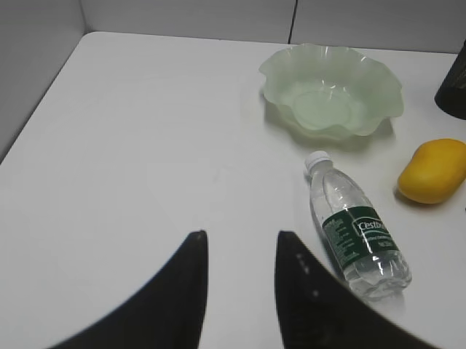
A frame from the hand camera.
If the column index for the mango at pixel column 434, row 174 were accidentally copied from the white cap at pixel column 316, row 156, would it be too small or too large, with columns numbered left to right?
Too small
If a grasp were aimed at the exact centre of this view, on which side of the bottle at pixel column 371, row 261 would the gripper close, left or right?
Left
In pixel coordinates, is x of the mango at pixel column 434, row 174 minus x of the white cap at pixel column 316, row 156 negative or positive?
Positive
